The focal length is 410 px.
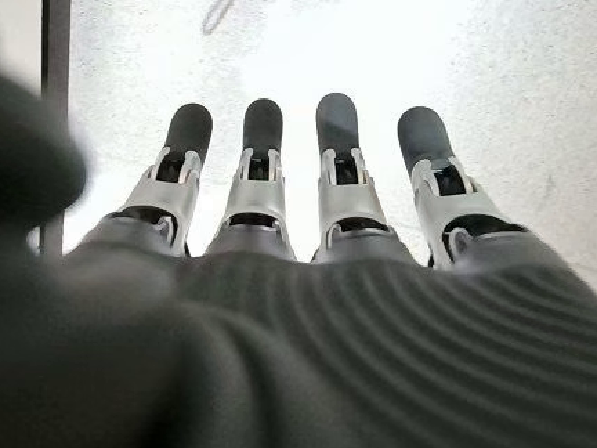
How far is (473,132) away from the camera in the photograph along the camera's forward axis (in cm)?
43.1

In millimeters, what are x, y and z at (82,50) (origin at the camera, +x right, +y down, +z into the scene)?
(-224, -180, 394)

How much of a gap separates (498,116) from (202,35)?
1.002 ft

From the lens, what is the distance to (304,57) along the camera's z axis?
1.320ft

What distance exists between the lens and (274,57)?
0.403 metres

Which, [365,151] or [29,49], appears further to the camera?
[365,151]

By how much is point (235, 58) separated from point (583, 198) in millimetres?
388

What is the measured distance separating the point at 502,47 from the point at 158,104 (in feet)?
1.133

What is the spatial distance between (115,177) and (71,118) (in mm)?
81

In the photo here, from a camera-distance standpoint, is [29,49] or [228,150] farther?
[228,150]

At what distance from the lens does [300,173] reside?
0.458 metres

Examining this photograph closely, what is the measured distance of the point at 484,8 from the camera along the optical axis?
0.384 metres

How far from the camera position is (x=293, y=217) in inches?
19.06

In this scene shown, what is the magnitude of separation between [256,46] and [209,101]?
7.6 centimetres

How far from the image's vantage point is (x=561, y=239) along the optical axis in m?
0.478

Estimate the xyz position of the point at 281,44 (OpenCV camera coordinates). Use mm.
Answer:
(-17, -178, 398)

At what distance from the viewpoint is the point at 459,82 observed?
0.411m

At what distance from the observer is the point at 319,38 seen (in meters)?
0.394

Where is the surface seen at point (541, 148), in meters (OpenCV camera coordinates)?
(0.242, -0.077, 0.439)

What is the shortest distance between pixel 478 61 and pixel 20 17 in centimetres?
40.7
